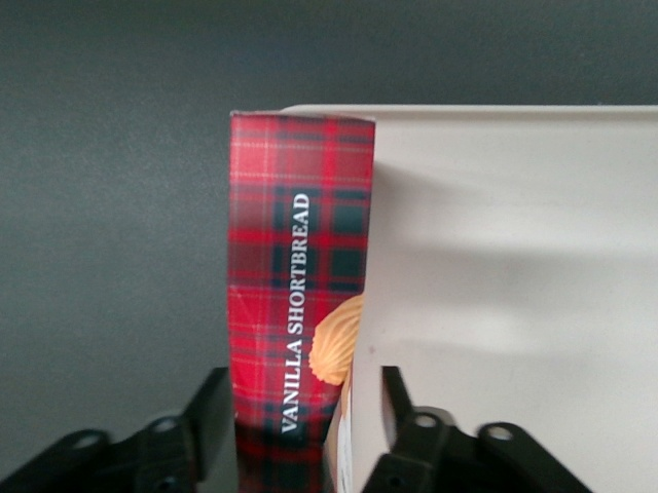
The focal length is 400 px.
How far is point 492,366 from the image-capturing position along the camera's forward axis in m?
0.223

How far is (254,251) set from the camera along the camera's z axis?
115 millimetres

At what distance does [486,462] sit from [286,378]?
0.058m

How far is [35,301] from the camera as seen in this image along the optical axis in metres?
0.222

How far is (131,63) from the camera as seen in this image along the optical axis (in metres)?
0.209

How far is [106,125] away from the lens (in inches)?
8.36

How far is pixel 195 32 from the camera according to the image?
8.16 inches

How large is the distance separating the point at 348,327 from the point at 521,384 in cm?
15.6

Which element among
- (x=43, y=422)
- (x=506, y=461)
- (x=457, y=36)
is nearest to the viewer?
(x=506, y=461)

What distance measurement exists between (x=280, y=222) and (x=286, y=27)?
14.3 centimetres

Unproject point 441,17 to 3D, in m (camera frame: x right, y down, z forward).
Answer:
(0.057, -0.122, 0.206)

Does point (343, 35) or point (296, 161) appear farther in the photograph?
point (343, 35)

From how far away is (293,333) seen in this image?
118 mm

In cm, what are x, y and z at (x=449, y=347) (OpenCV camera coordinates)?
(6.6, 5.3, 22.2)

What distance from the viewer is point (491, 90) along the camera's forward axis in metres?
0.209

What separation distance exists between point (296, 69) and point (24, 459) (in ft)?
0.890
